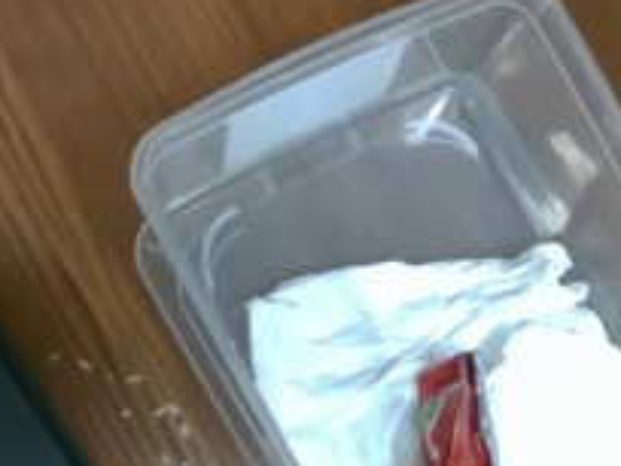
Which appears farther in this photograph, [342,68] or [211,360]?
[211,360]

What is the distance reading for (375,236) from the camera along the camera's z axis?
1.543 ft

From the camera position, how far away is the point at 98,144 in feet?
1.52

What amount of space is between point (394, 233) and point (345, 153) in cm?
4.3

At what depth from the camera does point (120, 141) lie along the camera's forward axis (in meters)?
0.47

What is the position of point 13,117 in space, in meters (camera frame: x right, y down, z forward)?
(-0.124, -0.048, 0.461)

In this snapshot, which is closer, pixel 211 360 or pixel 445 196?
pixel 211 360

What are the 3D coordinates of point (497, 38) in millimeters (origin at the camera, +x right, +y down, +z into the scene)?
(82, -84, 433)

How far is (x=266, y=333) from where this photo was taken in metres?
0.44

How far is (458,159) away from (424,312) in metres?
0.08

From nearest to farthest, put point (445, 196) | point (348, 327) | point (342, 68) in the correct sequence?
1. point (342, 68)
2. point (348, 327)
3. point (445, 196)

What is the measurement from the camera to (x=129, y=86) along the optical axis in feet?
1.55

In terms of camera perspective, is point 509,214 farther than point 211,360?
Yes

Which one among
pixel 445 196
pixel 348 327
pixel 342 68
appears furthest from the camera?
pixel 445 196

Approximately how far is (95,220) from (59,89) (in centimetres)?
6.0

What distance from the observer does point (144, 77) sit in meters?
0.47

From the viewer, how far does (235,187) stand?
462mm

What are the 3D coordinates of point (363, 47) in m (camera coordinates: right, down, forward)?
(0.022, -0.069, 0.386)

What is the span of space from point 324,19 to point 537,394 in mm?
205

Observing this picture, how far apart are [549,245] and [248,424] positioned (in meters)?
0.16

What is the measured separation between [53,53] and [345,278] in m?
0.16

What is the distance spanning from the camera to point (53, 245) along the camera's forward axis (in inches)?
17.77

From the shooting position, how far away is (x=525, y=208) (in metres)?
0.48
